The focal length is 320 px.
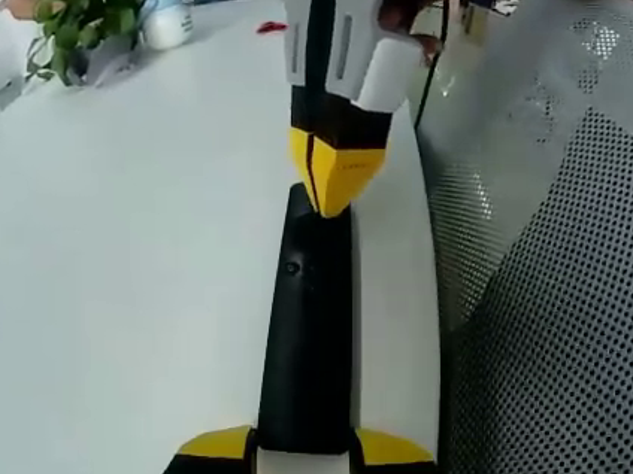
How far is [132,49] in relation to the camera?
436 millimetres

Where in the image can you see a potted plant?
[96,9]

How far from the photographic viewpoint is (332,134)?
0.420 feet

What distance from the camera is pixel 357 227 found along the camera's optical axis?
0.190 meters

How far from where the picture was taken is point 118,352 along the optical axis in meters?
0.137

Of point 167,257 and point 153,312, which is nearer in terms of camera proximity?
point 153,312

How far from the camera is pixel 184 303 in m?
0.158

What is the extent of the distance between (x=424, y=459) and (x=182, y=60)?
0.577m

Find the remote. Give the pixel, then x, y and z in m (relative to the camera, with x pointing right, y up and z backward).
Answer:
[305,337], at (-0.005, -0.045, -0.137)

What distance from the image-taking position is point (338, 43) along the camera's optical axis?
0.341 ft

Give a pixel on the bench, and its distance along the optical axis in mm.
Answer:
[82, 307], 153 mm

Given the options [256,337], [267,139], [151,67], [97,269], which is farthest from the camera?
[151,67]

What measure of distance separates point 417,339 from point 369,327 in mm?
25

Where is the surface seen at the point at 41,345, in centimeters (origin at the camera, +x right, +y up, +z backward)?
(-17.6, -6.3, -13.4)

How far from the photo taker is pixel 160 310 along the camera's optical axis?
0.155 m

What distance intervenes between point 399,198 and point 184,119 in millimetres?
227

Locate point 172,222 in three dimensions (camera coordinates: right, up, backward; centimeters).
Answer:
(-9.6, 1.1, -19.6)

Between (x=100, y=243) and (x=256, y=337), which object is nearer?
(x=256, y=337)

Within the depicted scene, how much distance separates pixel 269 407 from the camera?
0.119m

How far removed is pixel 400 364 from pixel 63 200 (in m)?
0.300
